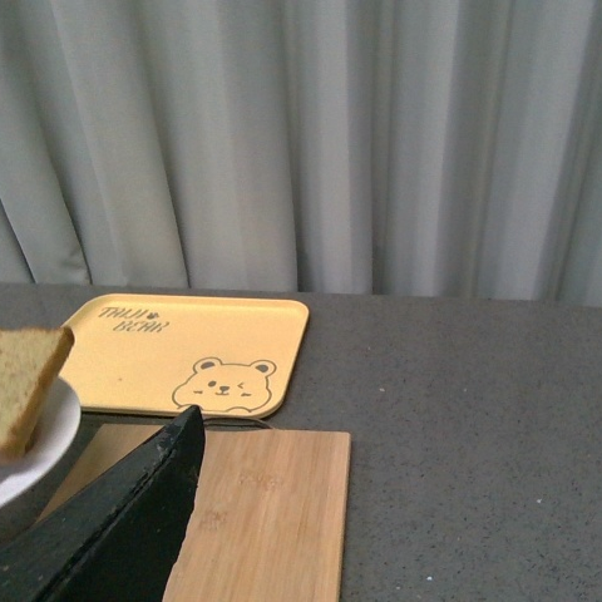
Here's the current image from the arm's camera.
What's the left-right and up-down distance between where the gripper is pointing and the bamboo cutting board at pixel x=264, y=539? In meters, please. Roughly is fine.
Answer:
Left 0.08 meters, down 0.26 meters
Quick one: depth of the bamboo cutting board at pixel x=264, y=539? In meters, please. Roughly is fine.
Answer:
0.37 meters
